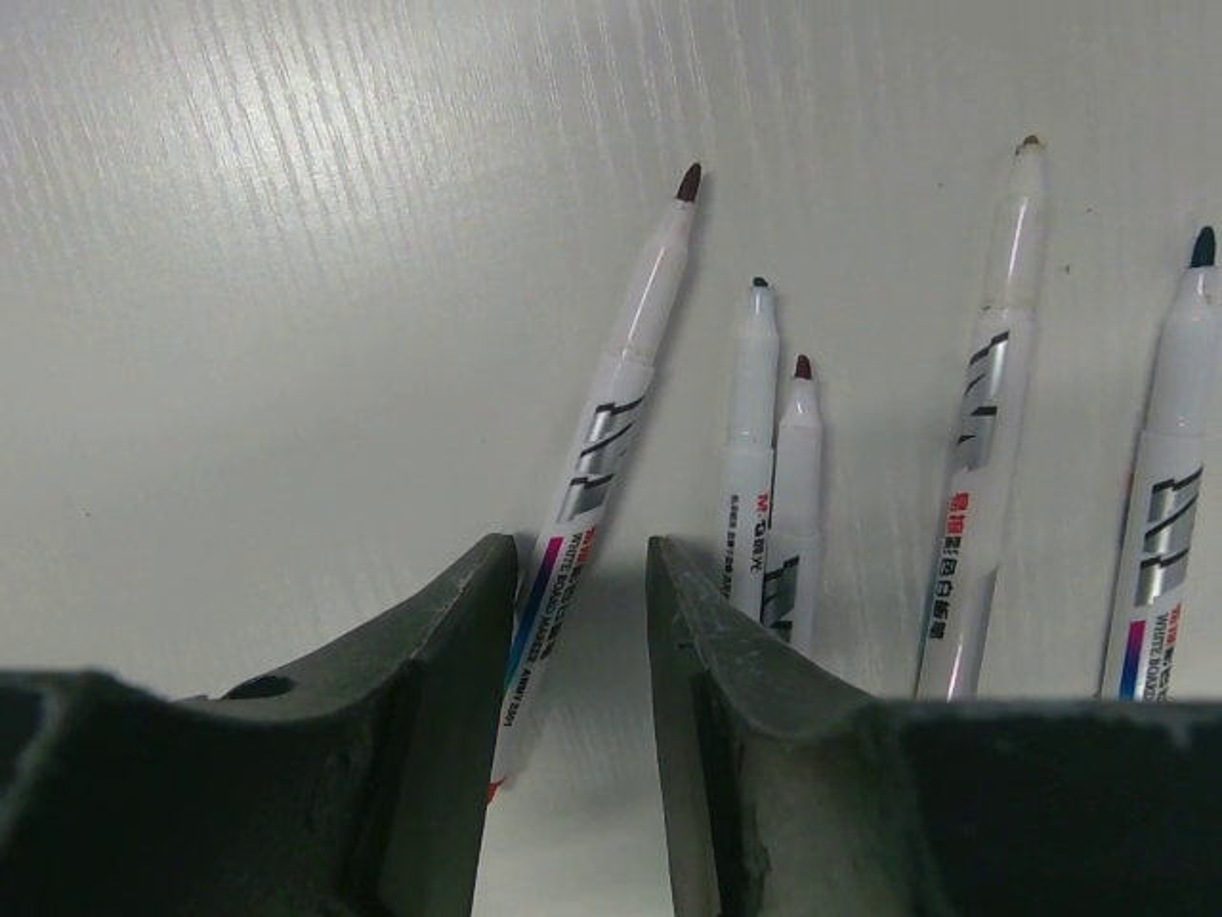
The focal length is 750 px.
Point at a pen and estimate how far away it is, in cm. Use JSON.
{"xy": [974, 507], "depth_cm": 13.8}
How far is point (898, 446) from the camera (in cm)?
14.1
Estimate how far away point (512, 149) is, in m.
0.134
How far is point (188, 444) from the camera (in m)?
0.150
